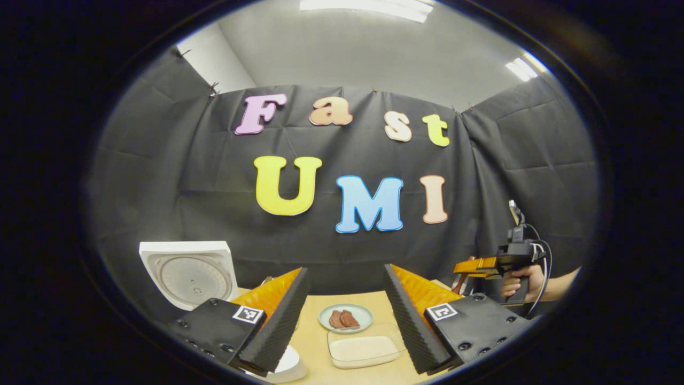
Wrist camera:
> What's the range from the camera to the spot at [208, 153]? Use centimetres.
Roughly 73.7cm.
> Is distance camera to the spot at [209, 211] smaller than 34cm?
Nope.
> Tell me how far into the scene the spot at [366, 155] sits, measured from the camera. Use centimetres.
Roughly 85.3cm.
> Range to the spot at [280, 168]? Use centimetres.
Roughly 80.5cm.
